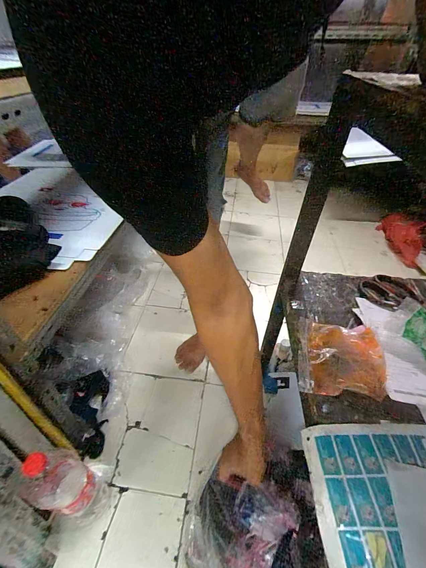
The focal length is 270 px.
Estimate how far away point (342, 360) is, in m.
0.390
